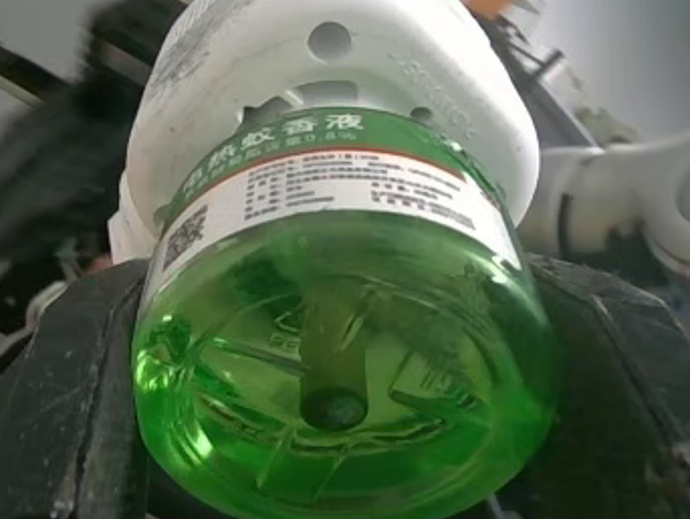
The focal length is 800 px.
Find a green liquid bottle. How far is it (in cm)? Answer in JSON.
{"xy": [343, 346], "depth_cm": 7.7}
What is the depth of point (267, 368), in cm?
7.9
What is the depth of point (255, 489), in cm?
8.5
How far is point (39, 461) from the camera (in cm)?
6.1
